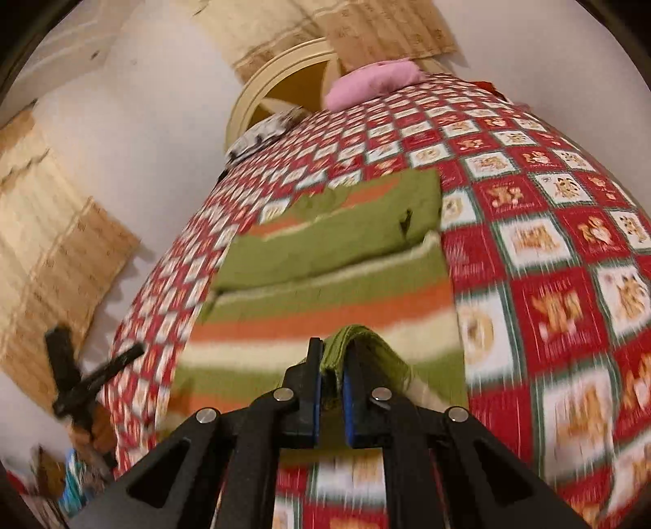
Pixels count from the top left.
The sweater located at (326, 277) has a depth from the camera of 12.8in.
In the real scene, point (215, 249) and the sweater located at (326, 277) are separated by 17.6in, point to point.
For point (191, 210) versus point (426, 273), the deeper object is point (191, 210).
The depth of point (246, 104) is 60.5in.
Point (166, 100) lies at roughly 58.3in from the camera.
Along the camera's viewing axis, point (180, 105) is 60.7in out.
